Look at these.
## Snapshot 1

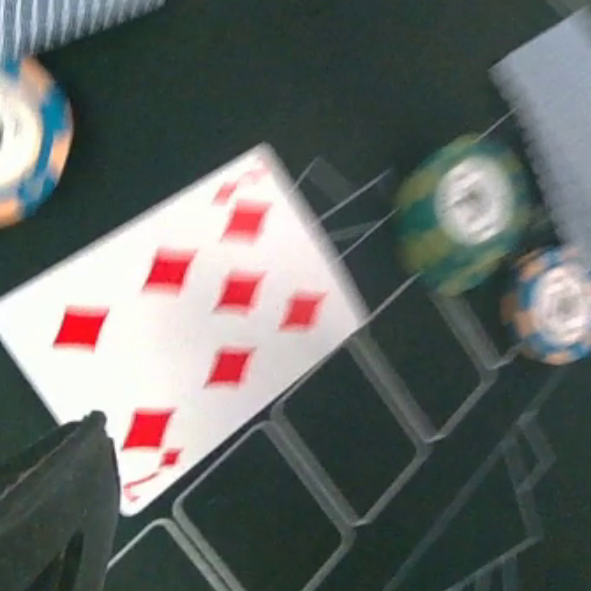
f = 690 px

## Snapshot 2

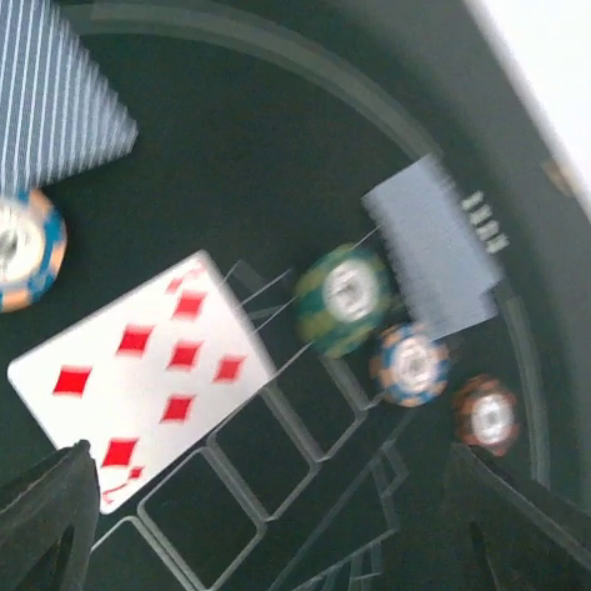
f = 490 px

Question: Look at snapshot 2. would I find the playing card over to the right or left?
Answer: Left.

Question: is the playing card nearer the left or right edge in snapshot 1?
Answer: Left.

